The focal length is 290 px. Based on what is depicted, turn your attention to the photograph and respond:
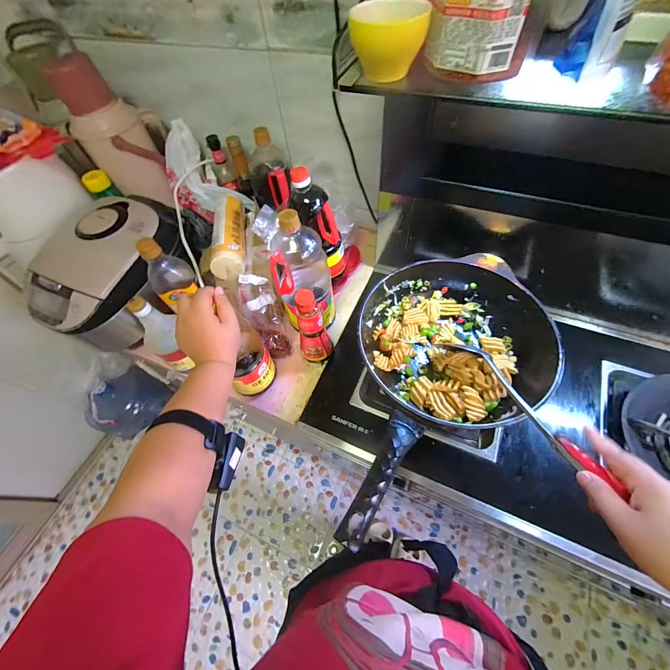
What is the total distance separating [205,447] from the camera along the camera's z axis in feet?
1.081

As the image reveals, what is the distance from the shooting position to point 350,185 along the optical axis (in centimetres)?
75.2

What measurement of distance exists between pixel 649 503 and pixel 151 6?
104.3 centimetres

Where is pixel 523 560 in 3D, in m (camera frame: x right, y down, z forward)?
(0.671, 0.802, 1.049)

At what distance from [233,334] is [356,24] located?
14.60 inches

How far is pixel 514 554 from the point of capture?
106.1 cm

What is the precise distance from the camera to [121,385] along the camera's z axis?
109.1 centimetres

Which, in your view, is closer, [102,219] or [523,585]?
[102,219]

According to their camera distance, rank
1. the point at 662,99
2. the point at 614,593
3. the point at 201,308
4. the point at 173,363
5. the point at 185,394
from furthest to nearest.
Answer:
1. the point at 614,593
2. the point at 173,363
3. the point at 201,308
4. the point at 185,394
5. the point at 662,99

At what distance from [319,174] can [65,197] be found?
1.974 ft

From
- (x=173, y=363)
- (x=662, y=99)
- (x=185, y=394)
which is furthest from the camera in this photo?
(x=173, y=363)

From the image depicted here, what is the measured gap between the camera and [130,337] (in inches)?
27.02

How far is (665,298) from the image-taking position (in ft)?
2.312

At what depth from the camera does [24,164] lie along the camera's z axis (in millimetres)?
608

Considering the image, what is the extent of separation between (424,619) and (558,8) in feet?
2.073

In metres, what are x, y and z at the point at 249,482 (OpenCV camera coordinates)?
(-0.366, 0.628, 1.254)

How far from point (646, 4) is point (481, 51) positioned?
0.800 ft

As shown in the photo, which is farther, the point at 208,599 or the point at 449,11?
the point at 208,599

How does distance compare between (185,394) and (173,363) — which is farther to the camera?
(173,363)

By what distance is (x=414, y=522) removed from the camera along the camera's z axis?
1132mm

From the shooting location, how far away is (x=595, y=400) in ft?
1.878

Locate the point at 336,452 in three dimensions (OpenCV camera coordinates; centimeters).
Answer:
(0.8, 51.1, 128.5)

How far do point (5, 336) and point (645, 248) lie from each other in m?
2.007
